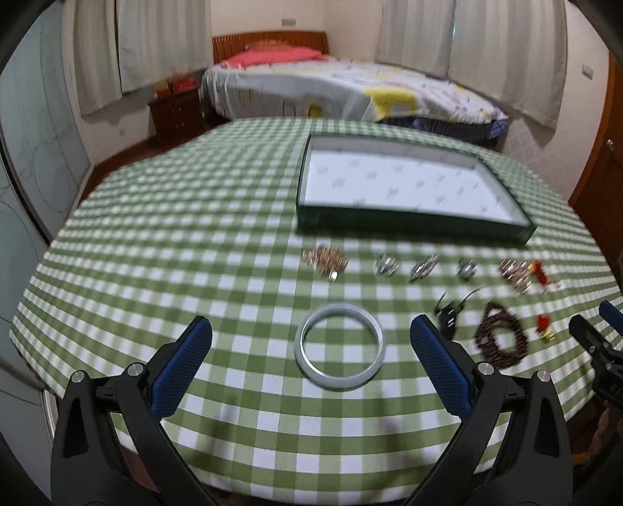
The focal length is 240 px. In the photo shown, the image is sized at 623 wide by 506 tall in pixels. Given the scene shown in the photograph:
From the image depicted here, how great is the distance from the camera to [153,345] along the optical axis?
16.5cm

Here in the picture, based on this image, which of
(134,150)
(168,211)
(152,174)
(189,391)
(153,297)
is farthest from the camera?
(134,150)

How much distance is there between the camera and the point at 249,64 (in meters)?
1.501

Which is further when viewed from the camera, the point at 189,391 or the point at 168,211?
the point at 168,211

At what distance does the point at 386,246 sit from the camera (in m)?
0.245

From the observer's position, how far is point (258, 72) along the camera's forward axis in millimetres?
994

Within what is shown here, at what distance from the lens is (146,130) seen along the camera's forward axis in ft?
5.688

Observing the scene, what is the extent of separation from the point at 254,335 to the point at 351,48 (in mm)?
2886

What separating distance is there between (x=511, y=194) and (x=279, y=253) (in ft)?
1.190

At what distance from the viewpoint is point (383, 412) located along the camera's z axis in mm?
136

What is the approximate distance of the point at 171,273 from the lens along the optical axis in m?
0.218

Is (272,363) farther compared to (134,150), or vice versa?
(134,150)

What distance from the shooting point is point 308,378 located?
15.6cm

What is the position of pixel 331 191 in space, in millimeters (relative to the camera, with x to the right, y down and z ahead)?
(26, -78, 308)

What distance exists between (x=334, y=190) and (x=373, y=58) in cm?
237.6

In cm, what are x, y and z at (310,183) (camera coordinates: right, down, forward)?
(-0.1, -9.2, 32.0)

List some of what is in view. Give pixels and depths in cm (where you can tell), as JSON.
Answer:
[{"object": "shallow dark green tray", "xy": [409, 222], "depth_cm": 24.0}, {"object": "table", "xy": [175, 241], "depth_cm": 24.9}, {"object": "pale grey-white bangle", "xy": [340, 346]}]

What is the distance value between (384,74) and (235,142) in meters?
1.029
